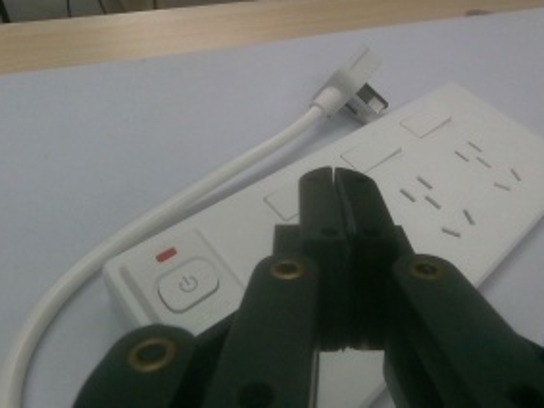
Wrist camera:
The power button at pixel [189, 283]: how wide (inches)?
about 0.5 in
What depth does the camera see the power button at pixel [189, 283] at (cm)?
about 13.5 cm
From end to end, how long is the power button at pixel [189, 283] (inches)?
about 0.8 in
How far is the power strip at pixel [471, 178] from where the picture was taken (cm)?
about 19.3 cm
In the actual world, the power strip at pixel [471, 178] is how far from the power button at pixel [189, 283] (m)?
about 0.134 m
